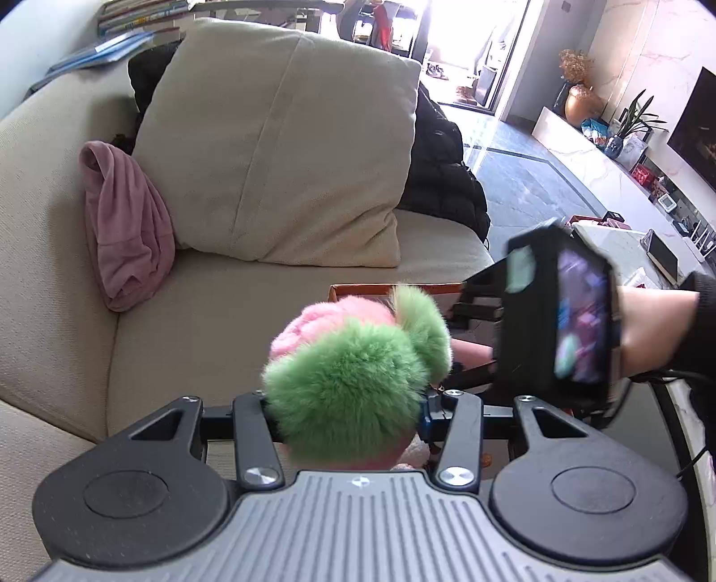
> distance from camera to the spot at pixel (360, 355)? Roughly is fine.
Depth: 10 cm.
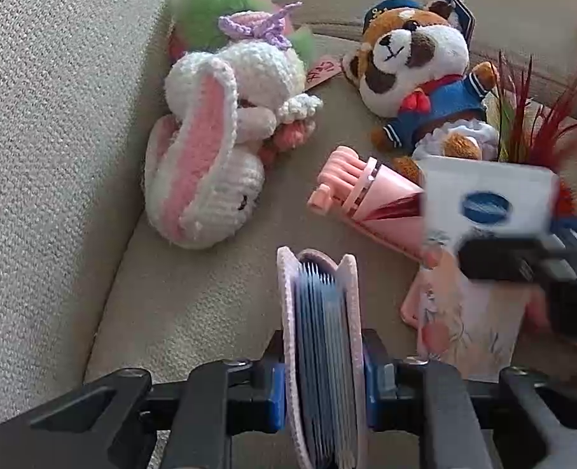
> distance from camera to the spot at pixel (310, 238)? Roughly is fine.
Depth: 25 cm.
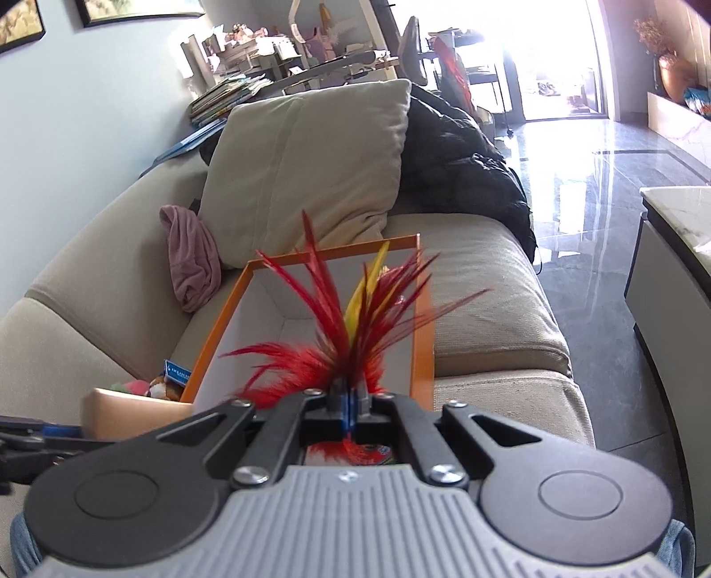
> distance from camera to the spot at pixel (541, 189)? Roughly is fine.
Depth: 134 cm.
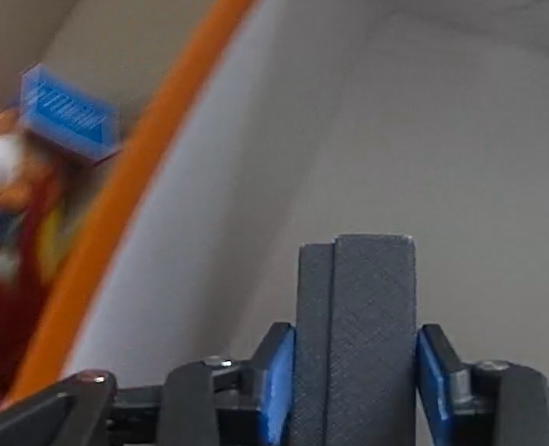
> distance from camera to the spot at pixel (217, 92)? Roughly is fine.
Depth: 18 cm.
